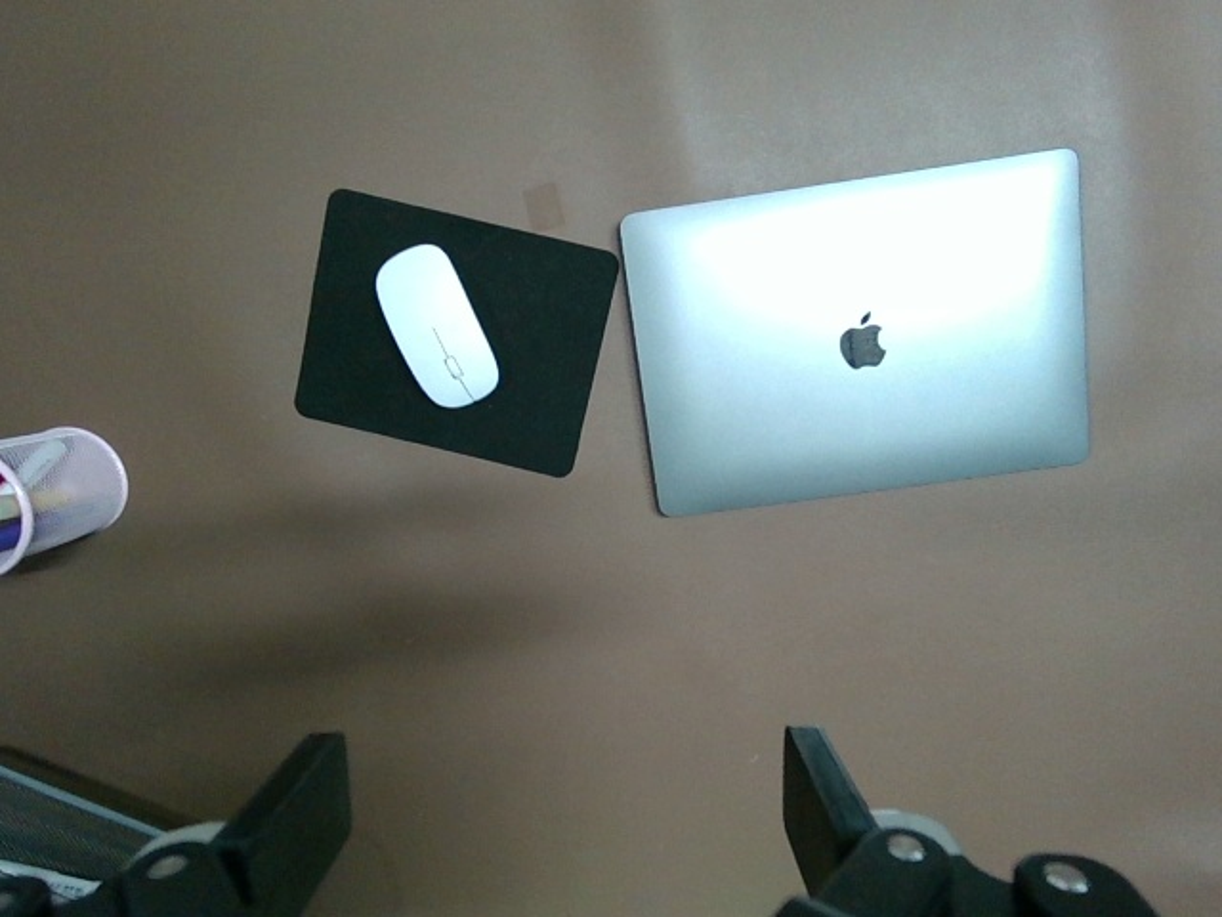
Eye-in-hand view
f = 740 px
<question>Is the silver-grey laptop's width bigger than 100 mm?
(a) Yes
(b) No</question>
<answer>(a) Yes</answer>
<question>Longest visible extent of the silver-grey laptop?
(a) 605 mm
(b) 300 mm
(c) 149 mm
(d) 1221 mm</question>
<answer>(b) 300 mm</answer>
<question>Estimate how far from the lens the silver-grey laptop is.
(a) 173 mm
(b) 499 mm
(c) 350 mm
(d) 246 mm</question>
<answer>(b) 499 mm</answer>
